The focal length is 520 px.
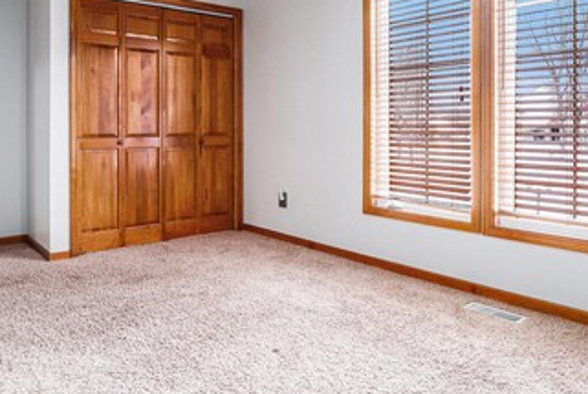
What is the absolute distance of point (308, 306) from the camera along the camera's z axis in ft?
10.3

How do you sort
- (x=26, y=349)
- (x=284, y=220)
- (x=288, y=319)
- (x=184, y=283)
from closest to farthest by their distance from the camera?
(x=26, y=349) < (x=288, y=319) < (x=184, y=283) < (x=284, y=220)

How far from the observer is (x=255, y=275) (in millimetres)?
3739

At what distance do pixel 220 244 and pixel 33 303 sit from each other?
1.88 metres

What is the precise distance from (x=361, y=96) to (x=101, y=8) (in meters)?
2.25

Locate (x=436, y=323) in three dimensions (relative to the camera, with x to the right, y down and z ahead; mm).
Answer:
(721, 643, 2990)

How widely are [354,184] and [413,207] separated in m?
0.51

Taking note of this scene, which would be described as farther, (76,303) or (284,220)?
(284,220)

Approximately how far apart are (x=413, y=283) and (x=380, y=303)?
54 cm

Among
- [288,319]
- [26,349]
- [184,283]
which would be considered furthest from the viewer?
[184,283]

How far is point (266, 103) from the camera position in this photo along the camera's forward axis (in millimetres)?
4886

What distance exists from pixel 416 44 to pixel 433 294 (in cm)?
167

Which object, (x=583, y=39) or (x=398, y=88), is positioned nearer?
(x=583, y=39)

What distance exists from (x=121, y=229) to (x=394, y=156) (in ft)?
7.65

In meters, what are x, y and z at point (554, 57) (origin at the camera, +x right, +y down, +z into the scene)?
(1.41, -0.79, 3.06)

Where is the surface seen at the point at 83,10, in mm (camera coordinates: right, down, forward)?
(-1726, -1528, 3932)

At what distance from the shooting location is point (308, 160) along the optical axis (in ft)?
14.9

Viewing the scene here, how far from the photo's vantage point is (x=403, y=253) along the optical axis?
3.90 metres

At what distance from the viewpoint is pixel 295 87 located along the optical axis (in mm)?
4579

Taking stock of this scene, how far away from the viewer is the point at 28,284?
3.30 meters

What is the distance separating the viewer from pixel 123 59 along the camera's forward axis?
423 cm

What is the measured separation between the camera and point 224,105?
5043mm

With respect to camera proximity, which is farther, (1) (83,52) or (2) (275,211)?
(2) (275,211)
